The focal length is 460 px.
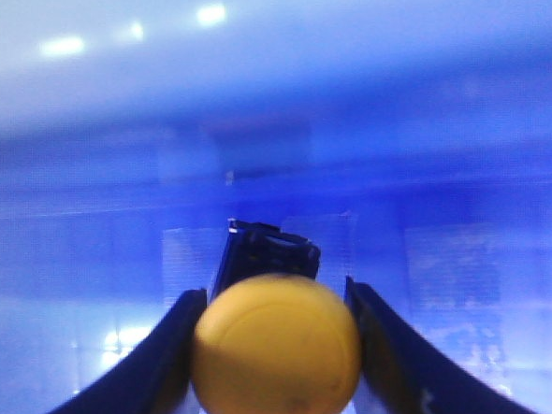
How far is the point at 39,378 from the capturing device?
227mm

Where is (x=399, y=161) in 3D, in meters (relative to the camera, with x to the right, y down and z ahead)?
(0.046, -0.017, 0.173)

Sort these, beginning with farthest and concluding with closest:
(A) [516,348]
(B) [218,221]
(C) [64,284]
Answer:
1. (C) [64,284]
2. (B) [218,221]
3. (A) [516,348]

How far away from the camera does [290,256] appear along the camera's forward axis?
0.437 ft

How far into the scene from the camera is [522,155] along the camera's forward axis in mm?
163

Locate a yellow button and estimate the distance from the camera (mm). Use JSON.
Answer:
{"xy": [277, 350], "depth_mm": 94}

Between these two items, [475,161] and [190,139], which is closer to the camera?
[475,161]

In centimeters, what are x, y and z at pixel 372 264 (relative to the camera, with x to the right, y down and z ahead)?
(3.7, 2.2, 17.8)

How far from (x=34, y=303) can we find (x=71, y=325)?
0.93 inches

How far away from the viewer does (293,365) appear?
0.094 meters

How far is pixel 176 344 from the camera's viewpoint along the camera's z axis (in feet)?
0.292

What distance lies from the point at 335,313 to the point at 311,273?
0.037 metres

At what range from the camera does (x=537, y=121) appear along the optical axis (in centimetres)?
16.0

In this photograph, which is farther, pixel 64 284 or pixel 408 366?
pixel 64 284

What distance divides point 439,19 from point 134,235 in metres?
0.152

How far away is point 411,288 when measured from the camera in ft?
0.574

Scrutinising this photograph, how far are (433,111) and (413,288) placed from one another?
0.216 ft

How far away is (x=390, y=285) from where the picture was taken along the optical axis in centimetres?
17.7
